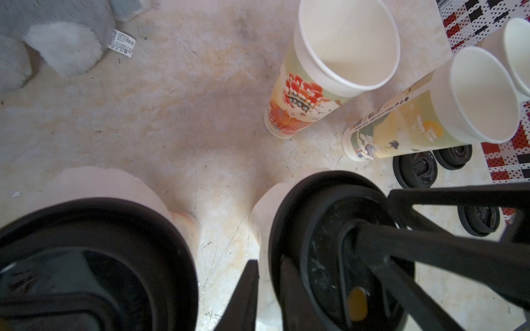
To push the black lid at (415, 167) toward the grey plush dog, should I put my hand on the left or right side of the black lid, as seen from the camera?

right

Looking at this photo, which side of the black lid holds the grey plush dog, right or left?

left

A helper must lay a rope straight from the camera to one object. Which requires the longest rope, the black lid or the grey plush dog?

the black lid

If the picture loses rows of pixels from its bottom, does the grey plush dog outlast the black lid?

yes

